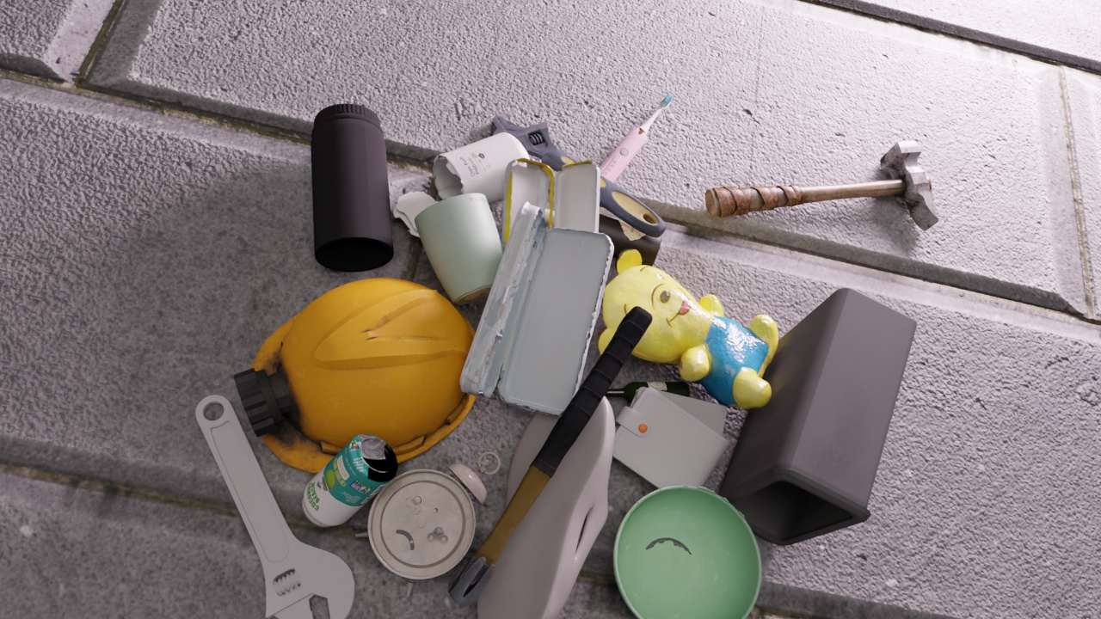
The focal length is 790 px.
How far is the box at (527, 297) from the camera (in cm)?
82.7
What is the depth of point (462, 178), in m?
0.90
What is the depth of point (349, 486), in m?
0.75
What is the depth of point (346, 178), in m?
0.87
